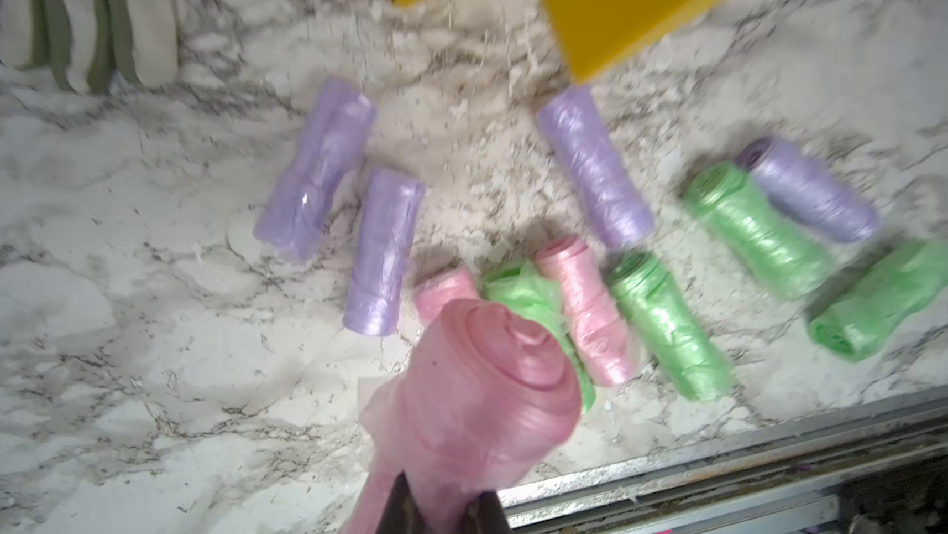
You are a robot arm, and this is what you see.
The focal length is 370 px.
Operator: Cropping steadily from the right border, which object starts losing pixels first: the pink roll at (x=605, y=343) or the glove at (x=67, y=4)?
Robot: The pink roll
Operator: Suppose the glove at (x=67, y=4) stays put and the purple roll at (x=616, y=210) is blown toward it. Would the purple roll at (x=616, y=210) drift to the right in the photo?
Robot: No
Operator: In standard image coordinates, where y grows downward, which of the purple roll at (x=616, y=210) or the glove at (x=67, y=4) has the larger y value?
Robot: The purple roll
